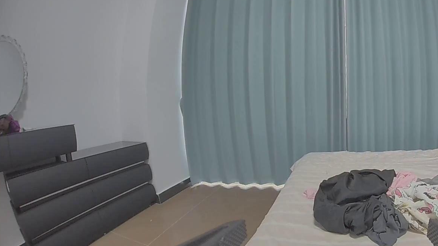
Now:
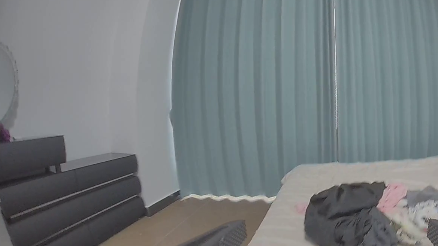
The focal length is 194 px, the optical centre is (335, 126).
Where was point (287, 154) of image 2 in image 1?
[297, 142]
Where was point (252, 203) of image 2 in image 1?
[261, 190]
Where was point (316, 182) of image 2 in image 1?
[325, 170]
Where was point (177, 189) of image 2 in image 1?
[187, 177]
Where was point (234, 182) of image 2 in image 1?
[244, 170]
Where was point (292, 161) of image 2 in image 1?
[302, 149]
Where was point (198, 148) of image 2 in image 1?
[208, 136]
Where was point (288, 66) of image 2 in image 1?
[298, 55]
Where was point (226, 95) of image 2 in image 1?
[236, 84]
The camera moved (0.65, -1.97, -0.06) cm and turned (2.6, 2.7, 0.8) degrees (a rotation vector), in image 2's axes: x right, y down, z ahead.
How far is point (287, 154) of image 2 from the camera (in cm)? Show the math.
In image 1: (297, 142)
Lens distortion: small
With the camera's turn undone = (297, 142) rotated by (-2.6, -2.7, -0.8) degrees = (287, 152)
Disparity in y = 152 - 154 = -2 px, too small to triangulate
Depth ≈ 178.5 cm
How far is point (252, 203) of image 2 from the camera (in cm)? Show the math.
In image 1: (261, 190)
Lens distortion: too large to triangulate
Depth ≈ 172.3 cm
